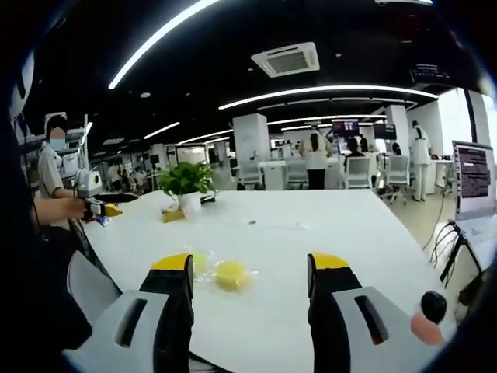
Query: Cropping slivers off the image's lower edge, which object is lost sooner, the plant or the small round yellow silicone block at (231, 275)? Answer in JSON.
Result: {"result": "the small round yellow silicone block"}
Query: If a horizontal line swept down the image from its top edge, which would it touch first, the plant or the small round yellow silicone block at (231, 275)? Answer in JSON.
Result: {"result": "the plant"}
